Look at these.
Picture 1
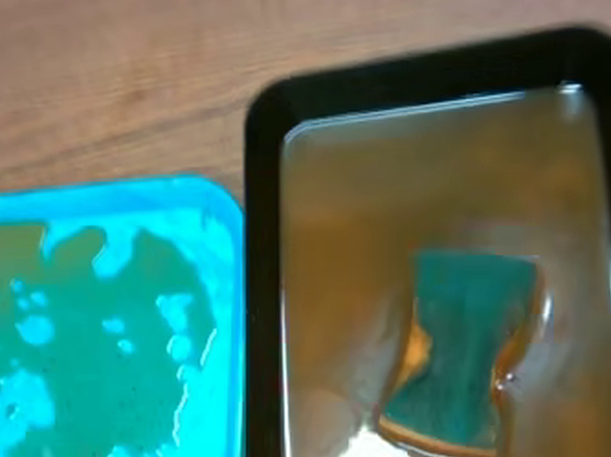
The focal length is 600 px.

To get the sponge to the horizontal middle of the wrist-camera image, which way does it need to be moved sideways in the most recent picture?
left
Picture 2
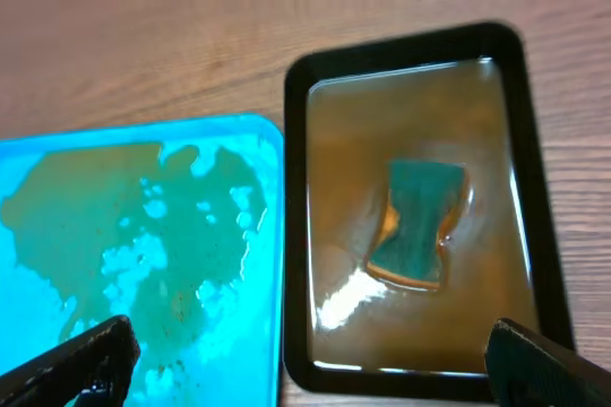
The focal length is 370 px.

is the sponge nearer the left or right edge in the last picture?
right
